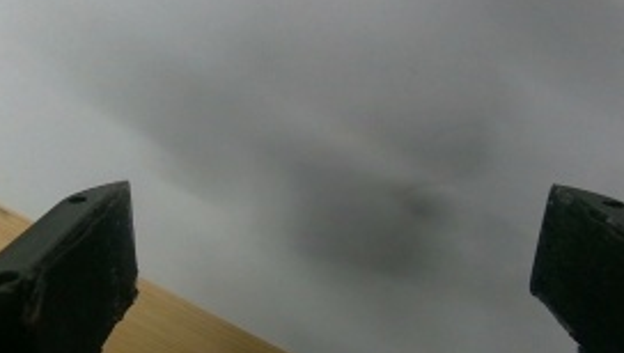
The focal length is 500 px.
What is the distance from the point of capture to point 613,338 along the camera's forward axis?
0.079 meters

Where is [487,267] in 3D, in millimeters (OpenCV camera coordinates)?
(47, 25, 138)

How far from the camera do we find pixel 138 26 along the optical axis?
12.4 cm

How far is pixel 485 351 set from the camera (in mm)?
144

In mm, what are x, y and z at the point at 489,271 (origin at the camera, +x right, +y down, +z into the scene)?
(48, 26, 138)

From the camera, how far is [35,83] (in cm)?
12.8

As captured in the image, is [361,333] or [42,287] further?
[361,333]

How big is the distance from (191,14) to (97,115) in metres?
0.037

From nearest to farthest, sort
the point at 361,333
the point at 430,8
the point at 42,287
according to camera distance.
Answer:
1. the point at 42,287
2. the point at 430,8
3. the point at 361,333

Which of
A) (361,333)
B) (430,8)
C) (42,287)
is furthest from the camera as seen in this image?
(361,333)

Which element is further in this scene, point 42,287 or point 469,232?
point 469,232

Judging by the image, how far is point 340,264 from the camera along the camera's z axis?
139 mm

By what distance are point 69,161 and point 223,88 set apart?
4.8 cm

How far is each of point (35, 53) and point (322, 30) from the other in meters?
0.074

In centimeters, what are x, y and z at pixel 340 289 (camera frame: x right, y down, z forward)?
(0.8, 3.2, 14.1)

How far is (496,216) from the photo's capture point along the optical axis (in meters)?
0.134

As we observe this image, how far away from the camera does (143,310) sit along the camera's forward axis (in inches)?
5.71

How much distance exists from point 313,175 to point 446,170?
34mm

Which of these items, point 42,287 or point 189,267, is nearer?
point 42,287

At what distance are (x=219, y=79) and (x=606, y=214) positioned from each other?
0.292 feet

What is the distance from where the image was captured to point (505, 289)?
5.49 inches

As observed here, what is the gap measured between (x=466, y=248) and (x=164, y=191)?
0.084 m

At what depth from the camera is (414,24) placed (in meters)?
0.123
